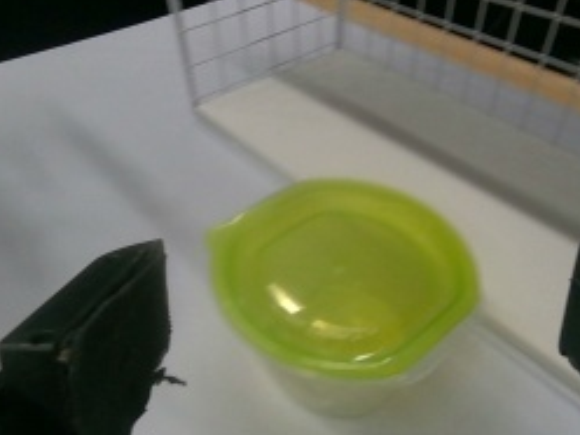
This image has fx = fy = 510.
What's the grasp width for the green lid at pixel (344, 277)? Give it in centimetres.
around 10.3 cm
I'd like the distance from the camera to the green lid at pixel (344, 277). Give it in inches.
around 8.2 in
